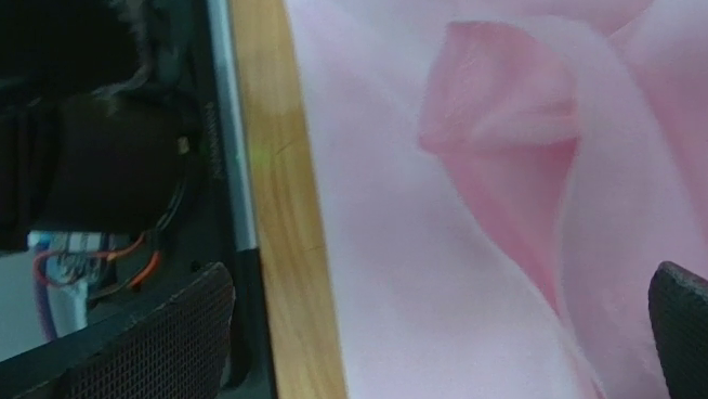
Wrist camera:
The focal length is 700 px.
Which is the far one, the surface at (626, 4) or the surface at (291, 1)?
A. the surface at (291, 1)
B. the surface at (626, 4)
A. the surface at (291, 1)

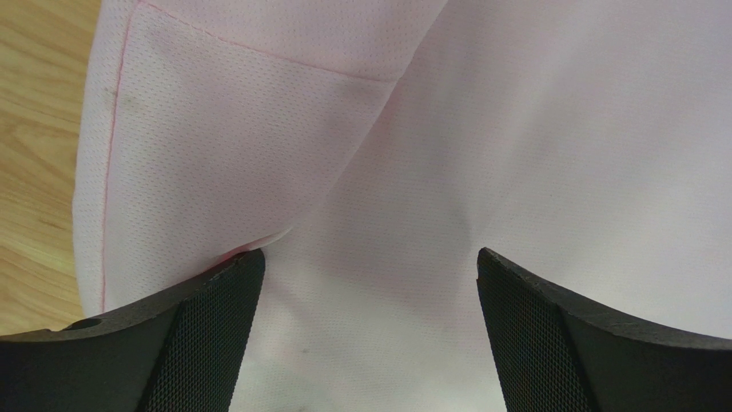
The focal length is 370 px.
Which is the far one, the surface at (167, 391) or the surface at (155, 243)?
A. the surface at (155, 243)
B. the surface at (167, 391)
A. the surface at (155, 243)

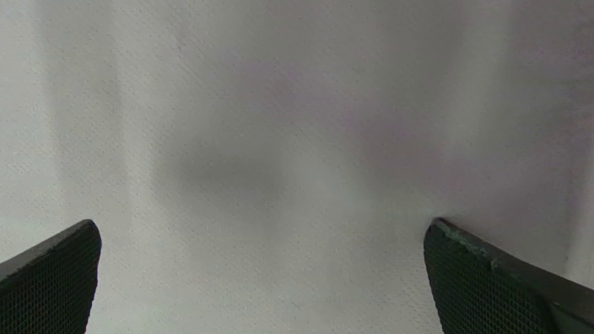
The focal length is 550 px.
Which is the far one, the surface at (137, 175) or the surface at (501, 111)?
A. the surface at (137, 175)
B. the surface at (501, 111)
A. the surface at (137, 175)

